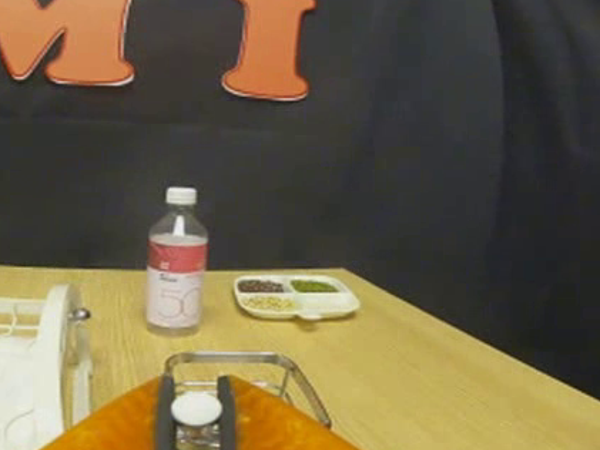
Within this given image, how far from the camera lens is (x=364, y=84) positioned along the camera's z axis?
0.83m

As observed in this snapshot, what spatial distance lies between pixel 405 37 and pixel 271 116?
351 mm

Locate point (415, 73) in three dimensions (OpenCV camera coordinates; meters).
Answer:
(0.241, -0.332, 0.857)

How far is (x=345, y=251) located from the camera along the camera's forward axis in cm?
85.7

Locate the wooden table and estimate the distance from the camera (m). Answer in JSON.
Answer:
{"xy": [483, 417], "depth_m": 0.348}

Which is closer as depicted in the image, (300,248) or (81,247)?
(81,247)

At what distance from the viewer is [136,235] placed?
71.4 centimetres

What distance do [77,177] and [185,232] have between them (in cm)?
32.5

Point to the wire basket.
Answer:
(272, 370)

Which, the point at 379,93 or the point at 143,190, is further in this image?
the point at 379,93

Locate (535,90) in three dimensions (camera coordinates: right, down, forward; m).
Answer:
(0.506, -0.305, 0.843)

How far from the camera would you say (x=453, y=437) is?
1.035 feet

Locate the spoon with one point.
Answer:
(195,410)

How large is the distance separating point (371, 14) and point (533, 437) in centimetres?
82.5

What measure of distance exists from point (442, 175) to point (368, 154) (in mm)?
159

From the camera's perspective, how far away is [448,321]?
952 millimetres

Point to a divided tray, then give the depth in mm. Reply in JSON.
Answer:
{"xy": [295, 296], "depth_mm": 604}

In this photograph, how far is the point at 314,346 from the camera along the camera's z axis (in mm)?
481

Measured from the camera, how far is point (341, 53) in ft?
2.63

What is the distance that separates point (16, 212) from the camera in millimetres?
636

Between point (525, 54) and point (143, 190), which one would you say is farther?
point (525, 54)

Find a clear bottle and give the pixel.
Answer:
(176, 261)
